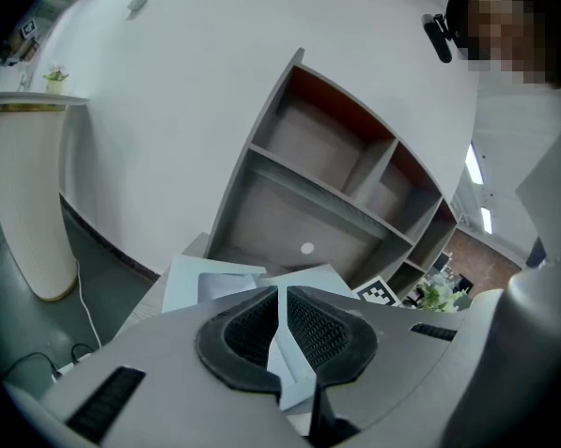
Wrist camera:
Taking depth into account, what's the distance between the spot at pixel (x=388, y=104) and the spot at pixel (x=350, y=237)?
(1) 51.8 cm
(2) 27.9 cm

1

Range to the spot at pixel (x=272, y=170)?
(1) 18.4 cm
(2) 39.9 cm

2

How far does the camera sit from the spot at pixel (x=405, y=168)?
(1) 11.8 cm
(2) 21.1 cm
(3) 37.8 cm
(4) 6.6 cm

3

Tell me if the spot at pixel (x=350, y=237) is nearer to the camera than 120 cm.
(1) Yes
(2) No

1

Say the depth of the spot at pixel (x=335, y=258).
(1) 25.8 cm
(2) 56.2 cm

2

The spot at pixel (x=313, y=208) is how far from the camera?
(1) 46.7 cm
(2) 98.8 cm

1

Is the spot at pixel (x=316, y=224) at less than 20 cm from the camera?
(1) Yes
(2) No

2

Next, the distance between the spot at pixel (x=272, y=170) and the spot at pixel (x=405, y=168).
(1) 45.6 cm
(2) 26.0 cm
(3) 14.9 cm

1

